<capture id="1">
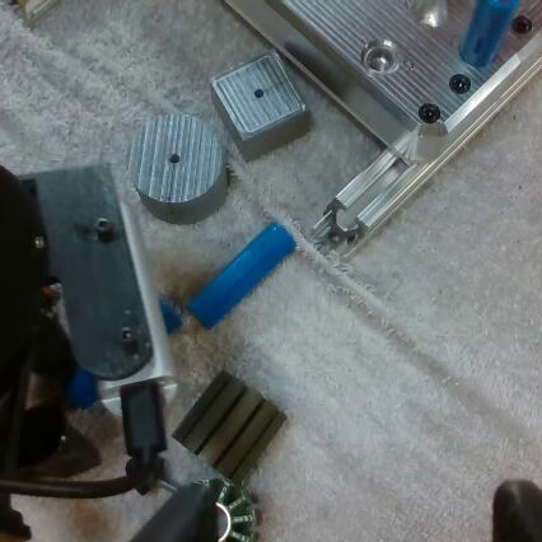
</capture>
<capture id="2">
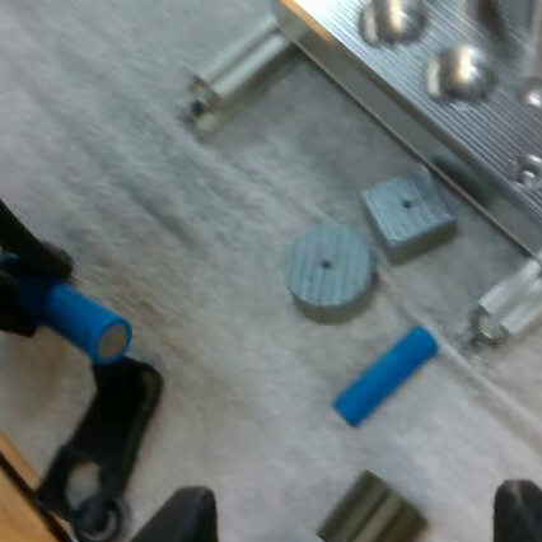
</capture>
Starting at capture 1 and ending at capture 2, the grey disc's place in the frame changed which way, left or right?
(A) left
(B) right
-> B
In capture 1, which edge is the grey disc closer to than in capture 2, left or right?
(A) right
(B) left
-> B
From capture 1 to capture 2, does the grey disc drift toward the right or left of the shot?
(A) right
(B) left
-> A
